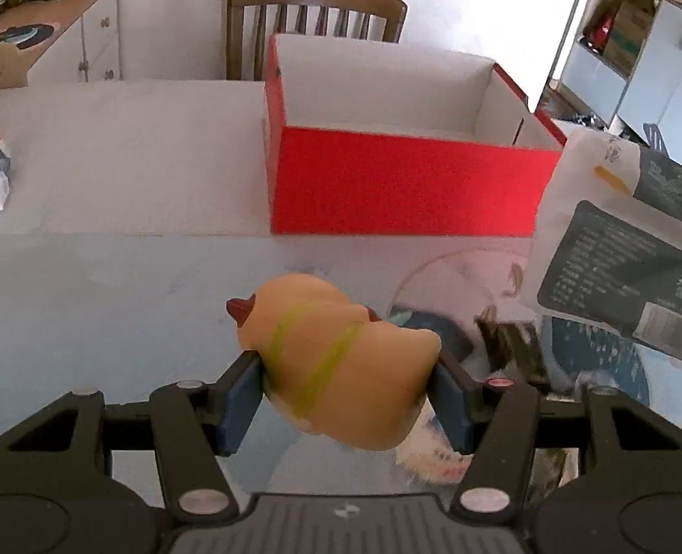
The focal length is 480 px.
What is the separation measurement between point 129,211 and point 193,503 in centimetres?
39.5

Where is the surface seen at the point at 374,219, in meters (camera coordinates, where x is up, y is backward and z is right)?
(0.050, -0.417, 0.030)

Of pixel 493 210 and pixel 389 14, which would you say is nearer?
pixel 493 210

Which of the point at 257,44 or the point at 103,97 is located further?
the point at 257,44

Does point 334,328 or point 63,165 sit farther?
point 63,165

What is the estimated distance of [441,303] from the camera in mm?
391

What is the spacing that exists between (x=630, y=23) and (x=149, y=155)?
286.2 cm

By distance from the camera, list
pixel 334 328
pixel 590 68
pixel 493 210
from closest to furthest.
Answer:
1. pixel 334 328
2. pixel 493 210
3. pixel 590 68

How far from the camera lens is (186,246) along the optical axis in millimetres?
387

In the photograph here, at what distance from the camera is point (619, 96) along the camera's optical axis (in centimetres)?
234.9

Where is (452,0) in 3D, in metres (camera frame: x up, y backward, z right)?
(0.758, -1.134, 0.310)

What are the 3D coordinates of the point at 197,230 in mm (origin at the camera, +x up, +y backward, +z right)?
(39, -402, -125)

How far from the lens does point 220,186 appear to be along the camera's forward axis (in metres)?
0.45

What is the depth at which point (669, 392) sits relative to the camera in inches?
13.91

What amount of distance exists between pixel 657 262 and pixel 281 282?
0.521 ft

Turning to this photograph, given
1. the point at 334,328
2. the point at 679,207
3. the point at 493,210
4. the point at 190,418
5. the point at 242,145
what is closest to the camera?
the point at 190,418

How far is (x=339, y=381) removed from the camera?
0.439 ft

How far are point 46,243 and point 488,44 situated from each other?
4.276 ft

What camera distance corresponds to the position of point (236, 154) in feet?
1.60

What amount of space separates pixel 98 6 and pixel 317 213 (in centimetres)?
83.5

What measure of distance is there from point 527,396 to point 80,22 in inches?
38.52

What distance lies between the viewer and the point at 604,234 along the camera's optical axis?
0.19 m

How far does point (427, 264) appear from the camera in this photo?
16.48 inches
